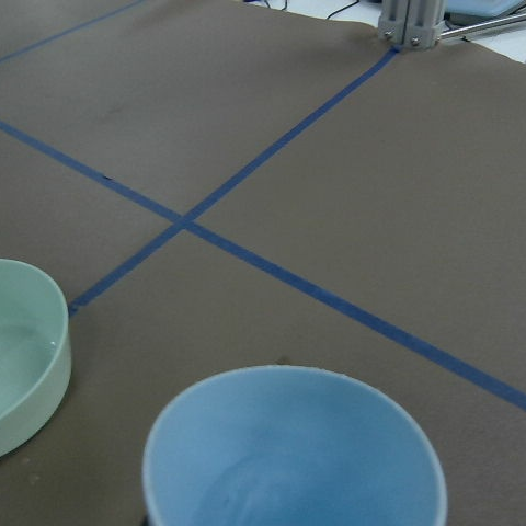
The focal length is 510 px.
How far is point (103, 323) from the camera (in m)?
0.32
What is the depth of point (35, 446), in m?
0.27
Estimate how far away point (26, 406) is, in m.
0.24
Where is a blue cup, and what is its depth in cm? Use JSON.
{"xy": [271, 444], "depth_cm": 16.6}
